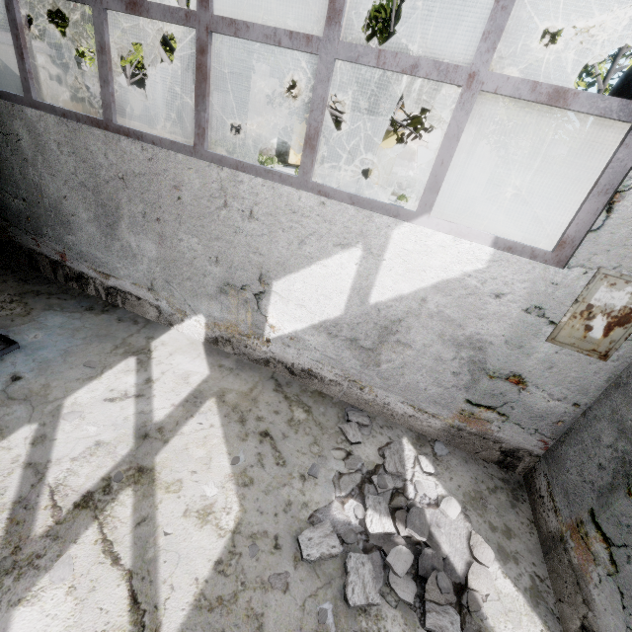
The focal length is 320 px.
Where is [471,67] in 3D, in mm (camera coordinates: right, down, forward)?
(1278, -2040, 2596)

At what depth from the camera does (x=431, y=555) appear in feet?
9.75

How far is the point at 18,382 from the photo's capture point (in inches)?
144

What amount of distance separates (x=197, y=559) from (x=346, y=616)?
4.23ft

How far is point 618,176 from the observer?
259 cm

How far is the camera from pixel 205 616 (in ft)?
7.74

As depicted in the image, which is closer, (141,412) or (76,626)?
(76,626)

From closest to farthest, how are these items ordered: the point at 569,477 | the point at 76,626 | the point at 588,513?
the point at 76,626 < the point at 588,513 < the point at 569,477

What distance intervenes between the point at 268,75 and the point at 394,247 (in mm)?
26661

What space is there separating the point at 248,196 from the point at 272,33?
149cm

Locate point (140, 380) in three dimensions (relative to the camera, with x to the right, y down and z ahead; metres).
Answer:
(-2.25, 0.83, 4.06)

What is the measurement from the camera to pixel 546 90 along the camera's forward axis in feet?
8.23

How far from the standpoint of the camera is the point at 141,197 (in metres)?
4.16

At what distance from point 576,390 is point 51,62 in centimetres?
1965

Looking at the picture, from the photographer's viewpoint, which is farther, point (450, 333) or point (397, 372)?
point (397, 372)

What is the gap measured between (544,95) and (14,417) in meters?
5.78

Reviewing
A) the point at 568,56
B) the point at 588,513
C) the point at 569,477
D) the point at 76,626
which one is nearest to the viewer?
the point at 76,626

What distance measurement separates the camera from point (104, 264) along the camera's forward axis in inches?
194

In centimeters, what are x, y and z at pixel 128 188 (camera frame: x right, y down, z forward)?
(-246, -168, 416)

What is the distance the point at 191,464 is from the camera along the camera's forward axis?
10.8 feet

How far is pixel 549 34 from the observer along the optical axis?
6.36 metres

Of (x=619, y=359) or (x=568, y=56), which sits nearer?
(x=619, y=359)

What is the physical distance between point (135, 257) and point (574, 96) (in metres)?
5.23
